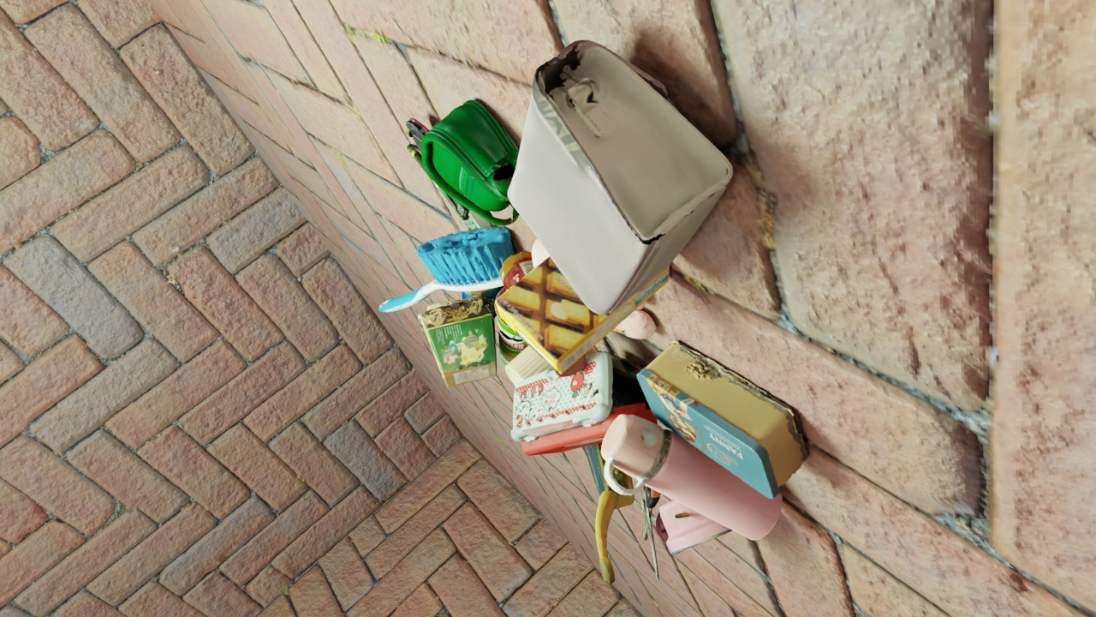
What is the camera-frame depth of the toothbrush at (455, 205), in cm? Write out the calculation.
Edges: (411, 144), (469, 220)
Physical span across the line of sight ≈ 12.8 cm
Span in pixels = √((469 - 411)² + (220 - 144)²) = 96 px
Focal length ≈ 790 px
Depth = focal length · physical span / span in pixels = 790 · 12.8 / 96 = 105.3 cm
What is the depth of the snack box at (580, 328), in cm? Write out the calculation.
Edges: (554, 370), (669, 269)
Physical span across the line of sight ≈ 13.9 cm
Span in pixels = √((669 - 554)² + (370 - 269)²) = 153 px
Depth = focal length · physical span / span in pixels = 790 · 13.9 / 153 = 71.8 cm
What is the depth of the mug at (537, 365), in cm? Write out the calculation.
Edges: (504, 369), (596, 350)
Physical span across the line of sight ≈ 13.1 cm
Span in pixels = √((596 - 504)² + (369 - 350)²) = 94 px
Depth = focal length · physical span / span in pixels = 790 · 13.1 / 94 = 110.1 cm
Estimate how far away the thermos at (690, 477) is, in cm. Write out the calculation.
Edges: (607, 429), (775, 525)
Physical span across the line of sight ≈ 20.8 cm
Span in pixels = √((775 - 607)² + (525 - 429)²) = 193 px
Depth = focal length · physical span / span in pixels = 790 · 20.8 / 193 = 85.1 cm
